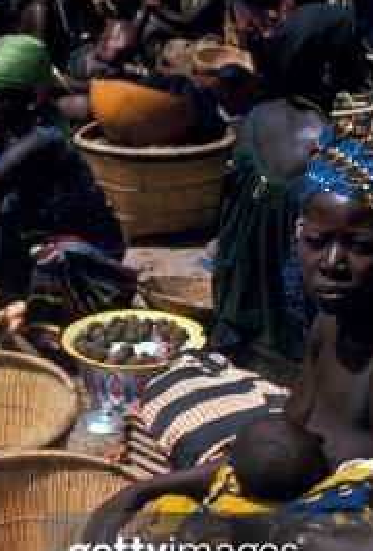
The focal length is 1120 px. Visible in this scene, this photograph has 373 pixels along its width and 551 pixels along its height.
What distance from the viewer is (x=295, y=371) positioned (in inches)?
156

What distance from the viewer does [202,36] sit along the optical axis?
754cm

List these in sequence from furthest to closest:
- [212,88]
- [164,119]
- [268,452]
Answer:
[212,88] > [164,119] > [268,452]

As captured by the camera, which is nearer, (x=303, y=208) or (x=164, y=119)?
(x=303, y=208)

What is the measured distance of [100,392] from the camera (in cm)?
402

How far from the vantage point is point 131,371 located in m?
3.90

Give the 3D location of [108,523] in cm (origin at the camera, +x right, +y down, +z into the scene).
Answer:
(-19, 61, 272)

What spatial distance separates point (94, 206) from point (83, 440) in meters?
1.06

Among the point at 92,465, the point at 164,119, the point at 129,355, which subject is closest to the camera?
the point at 92,465

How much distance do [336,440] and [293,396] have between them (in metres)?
0.26

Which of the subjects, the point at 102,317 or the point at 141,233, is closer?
the point at 102,317

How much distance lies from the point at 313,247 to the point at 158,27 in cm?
529

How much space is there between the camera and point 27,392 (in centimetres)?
376

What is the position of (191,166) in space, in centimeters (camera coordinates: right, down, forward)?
(2, -51, 537)

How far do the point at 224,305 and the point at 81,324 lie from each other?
0.57m

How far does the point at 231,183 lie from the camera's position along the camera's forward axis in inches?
158

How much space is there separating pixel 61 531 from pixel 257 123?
5.21 feet

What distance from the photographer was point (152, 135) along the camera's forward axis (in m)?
5.32

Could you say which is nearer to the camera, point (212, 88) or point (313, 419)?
point (313, 419)

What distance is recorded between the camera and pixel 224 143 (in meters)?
5.39

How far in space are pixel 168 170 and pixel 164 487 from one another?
9.25 ft

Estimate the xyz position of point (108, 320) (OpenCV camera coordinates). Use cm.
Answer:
(-30, 17, 430)

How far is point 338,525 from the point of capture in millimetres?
2236
